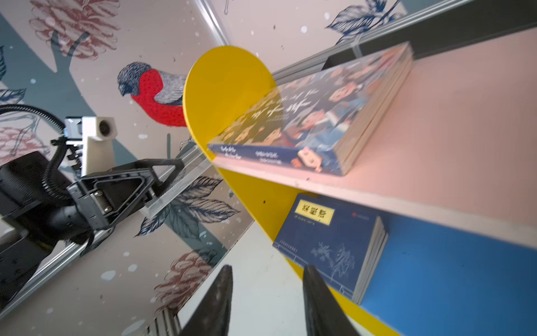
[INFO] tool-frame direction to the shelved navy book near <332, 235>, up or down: Down.
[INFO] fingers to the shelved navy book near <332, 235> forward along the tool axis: 0.20 metres.
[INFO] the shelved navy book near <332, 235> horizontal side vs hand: Right.
